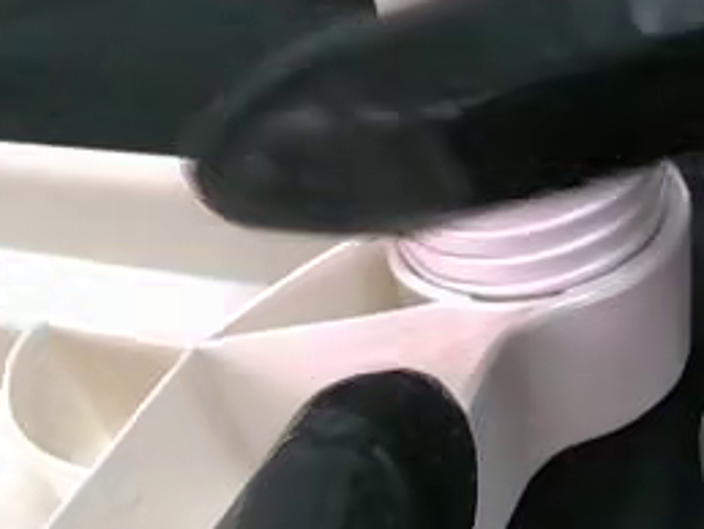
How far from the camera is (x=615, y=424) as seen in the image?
17.9 cm

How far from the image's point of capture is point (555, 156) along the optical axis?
0.395ft

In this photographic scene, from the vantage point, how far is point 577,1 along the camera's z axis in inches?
4.61

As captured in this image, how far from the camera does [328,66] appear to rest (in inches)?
4.88

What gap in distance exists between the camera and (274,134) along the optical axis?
5.00 inches

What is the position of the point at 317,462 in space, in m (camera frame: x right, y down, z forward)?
(-0.002, 0.014, 0.077)

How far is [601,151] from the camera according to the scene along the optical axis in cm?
12.1

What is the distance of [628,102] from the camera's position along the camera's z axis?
117 millimetres

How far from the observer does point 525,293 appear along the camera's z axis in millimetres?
162

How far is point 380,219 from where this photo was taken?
130 mm
